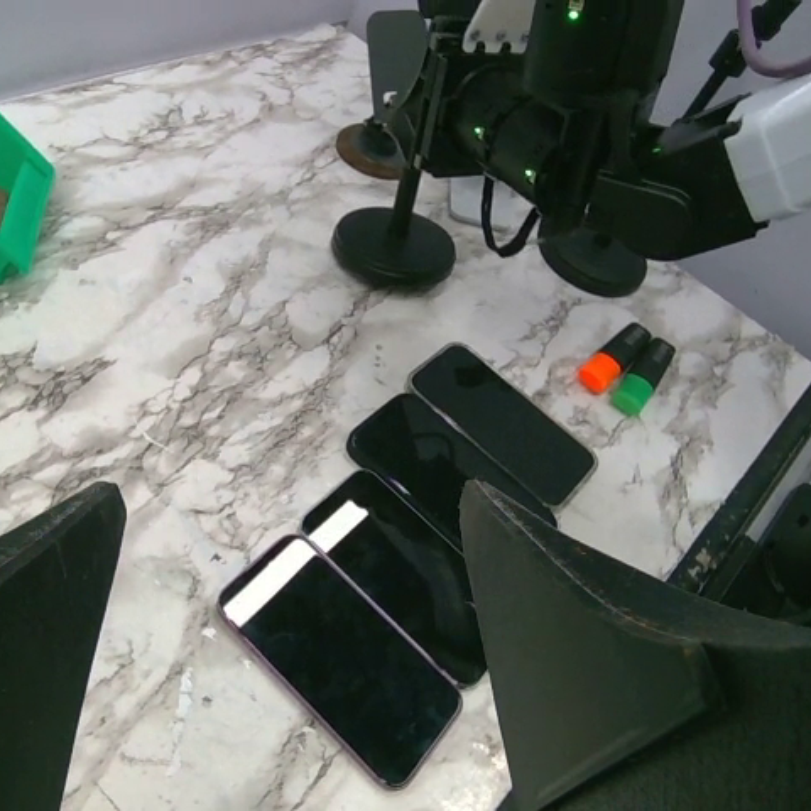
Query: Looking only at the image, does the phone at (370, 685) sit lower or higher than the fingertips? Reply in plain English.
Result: In the image, the phone at (370, 685) appears lower than the fingertips.
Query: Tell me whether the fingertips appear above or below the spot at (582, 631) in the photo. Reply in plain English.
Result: In the photo, the fingertips are above the spot at (582, 631).
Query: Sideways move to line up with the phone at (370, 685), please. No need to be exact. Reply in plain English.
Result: In the left-right direction, the phone at (370, 685) is displaced from the claw by 3 cm right.
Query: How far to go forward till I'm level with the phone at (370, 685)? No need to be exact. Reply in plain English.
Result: The forward distance from the fingertips along the tool axis to the phone at (370, 685) is 4 cm.
